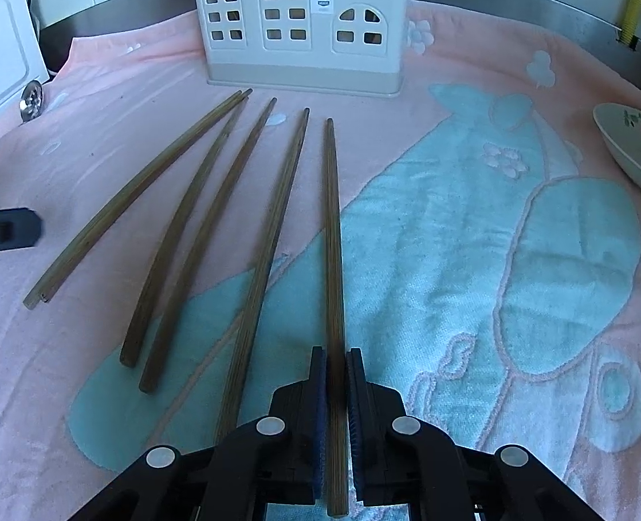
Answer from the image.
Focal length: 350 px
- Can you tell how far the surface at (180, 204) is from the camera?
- ~19.1 centimeters.
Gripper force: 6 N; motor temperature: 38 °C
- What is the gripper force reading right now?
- The gripper force reads 6 N.
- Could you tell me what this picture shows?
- A black gripper is closed around or reaching for a brown wooden chopstick, with more chopsticks lying beside it on a pink and blue patterned cloth and a white plastic basket behind them.
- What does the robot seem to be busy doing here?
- Picking up chopsticks
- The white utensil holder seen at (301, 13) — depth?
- ~23.3 centimeters.
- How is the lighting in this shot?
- Soft and slightly dim
